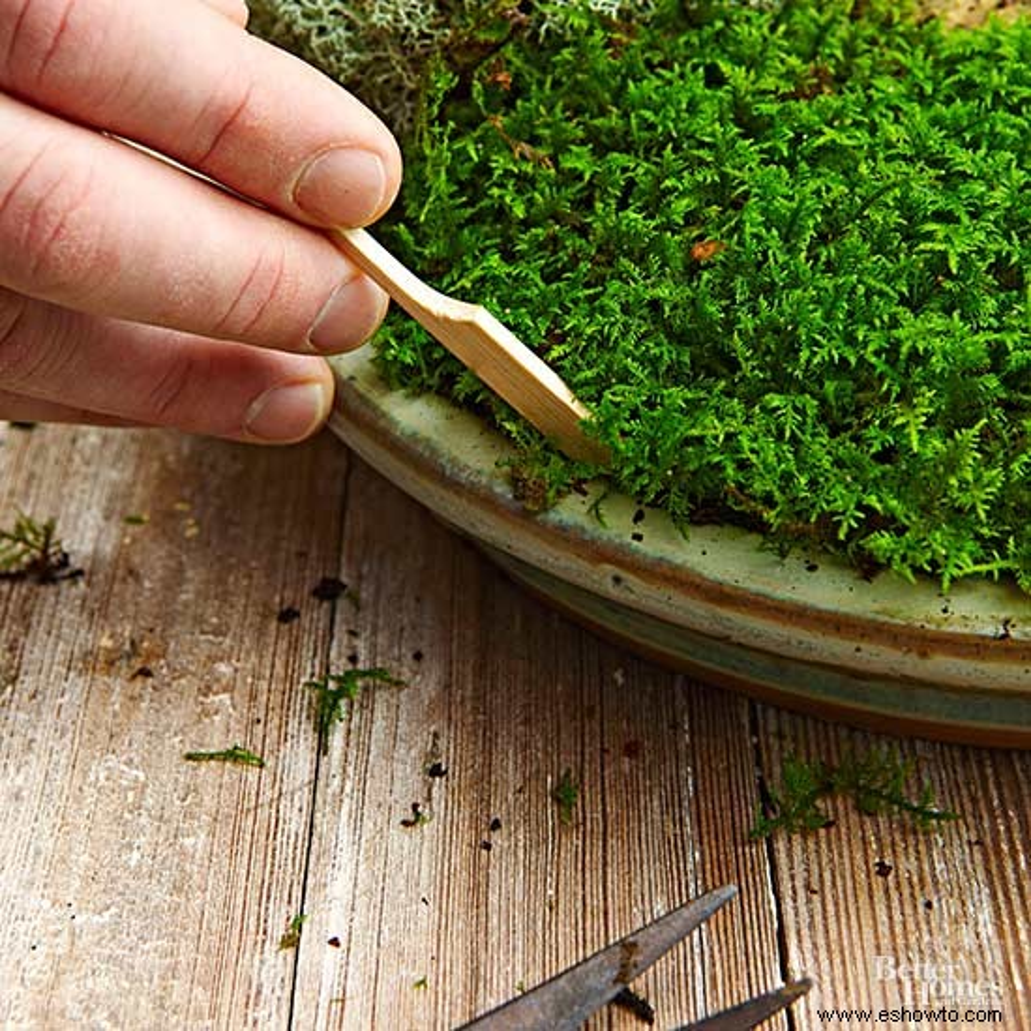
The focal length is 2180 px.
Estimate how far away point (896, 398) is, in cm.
36.6
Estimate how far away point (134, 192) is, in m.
0.336
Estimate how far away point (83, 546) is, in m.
0.454
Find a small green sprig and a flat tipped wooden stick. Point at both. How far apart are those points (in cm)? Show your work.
Small green sprig: at (846, 782), depth: about 39.2 cm
Flat tipped wooden stick: at (480, 347), depth: about 36.9 cm
Difference in the image plane: about 10.1 cm
Depth difference = 39.2 - 36.9 = 2.3 cm
Total distance = sqrt(difference in the image plane^2 + depth difference^2) = sqrt(10.1^2 + 2.3^2) = 10.4 cm
